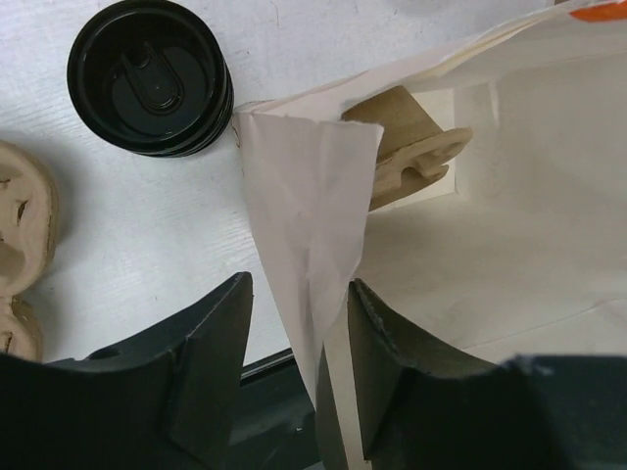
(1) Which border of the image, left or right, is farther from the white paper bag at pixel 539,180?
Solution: Left.
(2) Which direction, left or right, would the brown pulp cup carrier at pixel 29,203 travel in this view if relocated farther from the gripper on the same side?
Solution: Left.
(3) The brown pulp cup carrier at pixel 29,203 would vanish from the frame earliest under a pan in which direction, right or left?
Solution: Right.
